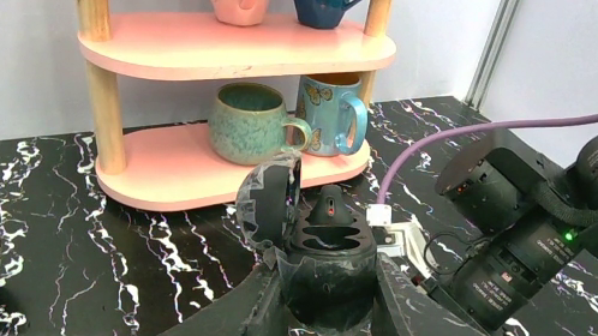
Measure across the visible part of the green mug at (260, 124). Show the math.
Real span ≈ 12.8 cm
Opposite edges: (209, 124), (306, 124)
Span in the image = 306 - 209 = 97 px
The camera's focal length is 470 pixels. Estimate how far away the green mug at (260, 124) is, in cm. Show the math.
Depth = focal length · real span / span in the image = 470 · 12.8 / 97 = 62.0 cm
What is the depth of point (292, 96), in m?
0.79
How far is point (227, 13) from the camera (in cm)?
58.1
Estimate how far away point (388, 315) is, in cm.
9.2
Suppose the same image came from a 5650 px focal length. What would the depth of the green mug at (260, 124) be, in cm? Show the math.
Depth = focal length · real span / span in the image = 5650 · 12.8 / 97 = 745.6 cm
